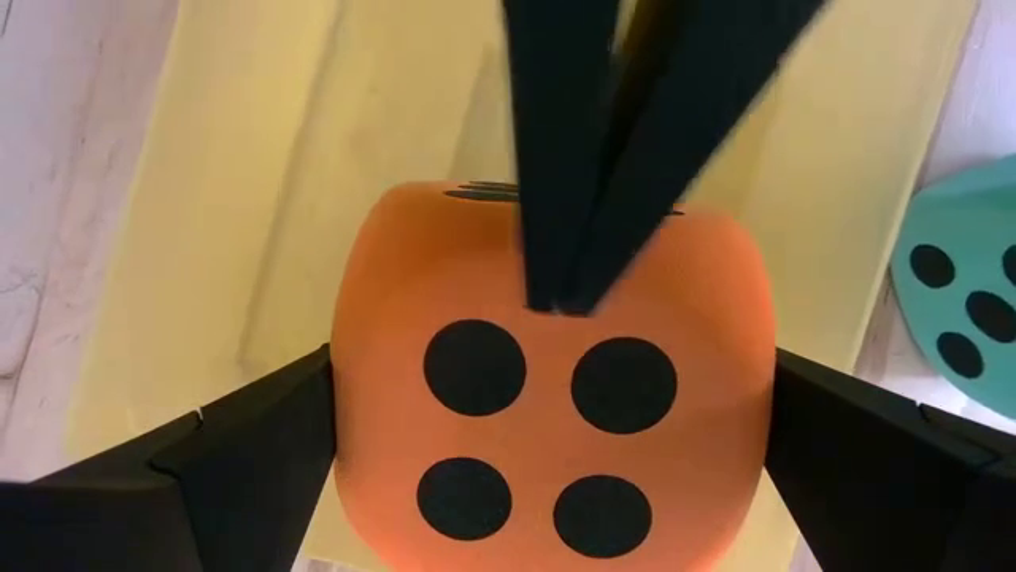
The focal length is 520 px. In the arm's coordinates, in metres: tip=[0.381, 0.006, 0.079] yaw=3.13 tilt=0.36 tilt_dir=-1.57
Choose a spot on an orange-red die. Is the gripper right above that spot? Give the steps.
Orange-red die: at (551, 436)
Going straight down, the gripper lands at: (551, 374)
Error right in the picture ≈ -0.001 m
Error up in the picture ≈ -0.008 m
Picture right, in the arm's axes = (cos(yaw), sin(yaw)) = (cos(3.13), sin(3.13)) = (-1.000, 0.012)
Picture up, in the arm's axes = (-sin(yaw), cos(yaw)) = (-0.012, -1.000)
Move = error right · picture right + error up · picture up = -0.001 · (-1.000, 0.012) + (-0.008) · (-0.012, -1.000) = (0.001, 0.008) m
New position = tip + move = (0.381, 0.006) + (0.001, 0.008) = (0.382, 0.014) m
Distance to move = √(0.001² + 0.008²) = 0.008 m
Lined up (within 0.02 m)? 0.008 < 0.02, so yes
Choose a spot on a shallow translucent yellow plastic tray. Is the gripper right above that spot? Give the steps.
Shallow translucent yellow plastic tray: at (334, 97)
Going straight down, the gripper lands at: (551, 374)
Error right in the picture ≈ -0.072 m
Error up in the picture ≈ 0.086 m
Picture right, in the arm's axes = (cos(yaw), sin(yaw)) = (cos(3.13), sin(3.13)) = (-1.000, 0.012)
Picture up, in the arm's axes = (-sin(yaw), cos(yaw)) = (-0.012, -1.000)
Move = error right · picture right + error up · picture up = -0.072 · (-1.000, 0.012) + 0.086 · (-0.012, -1.000) = (0.071, -0.087) m
New position = tip + move = (0.381, 0.006) + (0.071, -0.087) = (0.452, -0.081) m
Distance to move = √(0.071² + (-0.087)²) = 0.112 m
Lined up (within 0.02 m)? 0.112 ≥ 0.02, so no
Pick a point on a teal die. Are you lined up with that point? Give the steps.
Teal die: at (954, 256)
Going straight down, the gripper lands at: (551, 374)
Error right in the picture ≈ 0.137 m
Error up in the picture ≈ 0.029 m
Picture right, in the arm's axes = (cos(yaw), sin(yaw)) = (cos(3.13), sin(3.13)) = (-1.000, 0.012)
Picture up, in the arm's axes = (-sin(yaw), cos(yaw)) = (-0.012, -1.000)
Move = error right · picture right + error up · picture up = 0.137 · (-1.000, 0.012) + 0.029 · (-0.012, -1.000) = (-0.137, -0.027) m
New position = tip + move = (0.381, 0.006) + (-0.137, -0.027) = (0.244, -0.021) m
Distance to move = √((-0.137)² + (-0.027)²) = 0.140 m
Lined up (within 0.02 m)? 0.140 ≥ 0.02, so no
